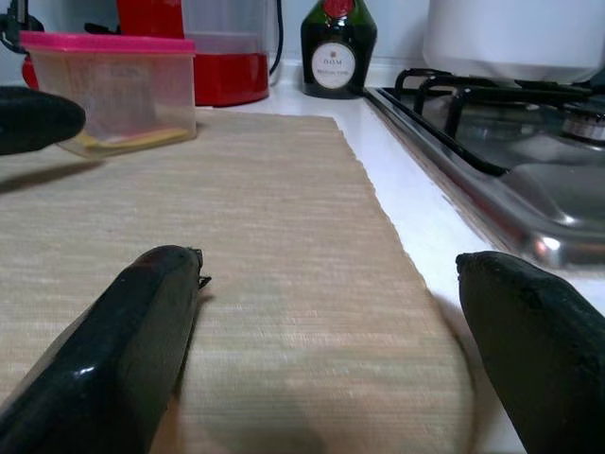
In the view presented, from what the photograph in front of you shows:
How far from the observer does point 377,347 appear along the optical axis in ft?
0.315

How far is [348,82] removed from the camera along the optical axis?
0.499 metres

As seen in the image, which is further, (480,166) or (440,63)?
(440,63)

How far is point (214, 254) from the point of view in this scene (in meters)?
0.133

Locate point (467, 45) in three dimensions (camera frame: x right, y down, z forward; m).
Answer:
(0.166, -0.179, 0.383)

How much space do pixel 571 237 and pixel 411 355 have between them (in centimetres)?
8.8

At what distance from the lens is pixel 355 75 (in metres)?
0.497

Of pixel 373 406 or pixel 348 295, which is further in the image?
pixel 348 295

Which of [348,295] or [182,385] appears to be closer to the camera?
[182,385]

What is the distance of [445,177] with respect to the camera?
0.735 feet

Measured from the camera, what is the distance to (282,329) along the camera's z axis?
0.330 ft

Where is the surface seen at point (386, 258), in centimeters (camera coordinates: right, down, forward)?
(3.0, 1.2, 13.6)

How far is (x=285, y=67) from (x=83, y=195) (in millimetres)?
472

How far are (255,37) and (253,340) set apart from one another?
0.410 metres

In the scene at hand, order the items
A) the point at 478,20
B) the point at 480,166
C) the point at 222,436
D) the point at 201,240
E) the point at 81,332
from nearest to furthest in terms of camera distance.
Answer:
the point at 81,332 < the point at 222,436 < the point at 201,240 < the point at 480,166 < the point at 478,20

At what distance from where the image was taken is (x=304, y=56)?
505 mm

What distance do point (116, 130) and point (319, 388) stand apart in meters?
0.226

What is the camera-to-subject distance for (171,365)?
0.261 ft

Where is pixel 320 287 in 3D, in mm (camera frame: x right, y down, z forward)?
(6, 19, 118)

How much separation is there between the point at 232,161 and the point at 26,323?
152 millimetres

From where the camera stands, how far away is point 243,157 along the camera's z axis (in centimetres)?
24.3

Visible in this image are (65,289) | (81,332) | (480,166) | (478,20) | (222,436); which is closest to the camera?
(81,332)

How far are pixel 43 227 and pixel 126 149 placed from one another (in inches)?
4.45
